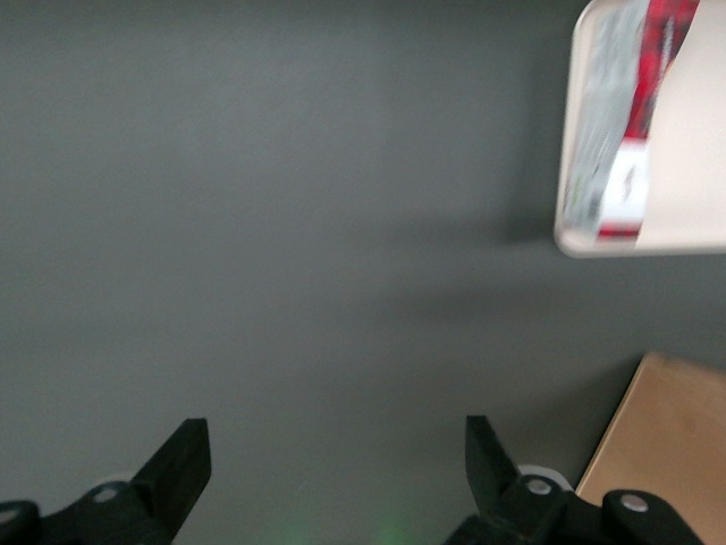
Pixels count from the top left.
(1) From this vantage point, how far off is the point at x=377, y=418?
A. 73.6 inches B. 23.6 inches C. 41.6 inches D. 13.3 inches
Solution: B. 23.6 inches
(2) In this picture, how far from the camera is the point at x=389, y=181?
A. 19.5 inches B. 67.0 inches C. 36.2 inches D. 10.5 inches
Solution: A. 19.5 inches
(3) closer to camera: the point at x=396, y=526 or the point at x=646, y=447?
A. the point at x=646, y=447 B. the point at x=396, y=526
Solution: A. the point at x=646, y=447
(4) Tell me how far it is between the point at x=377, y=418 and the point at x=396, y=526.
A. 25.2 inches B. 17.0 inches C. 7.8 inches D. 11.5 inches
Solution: C. 7.8 inches
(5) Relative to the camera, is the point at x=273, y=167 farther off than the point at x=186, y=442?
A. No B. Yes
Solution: B. Yes
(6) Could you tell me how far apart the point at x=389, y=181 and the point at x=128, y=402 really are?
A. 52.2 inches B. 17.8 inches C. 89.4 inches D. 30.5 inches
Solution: B. 17.8 inches
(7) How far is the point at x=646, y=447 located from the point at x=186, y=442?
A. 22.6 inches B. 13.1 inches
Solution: A. 22.6 inches
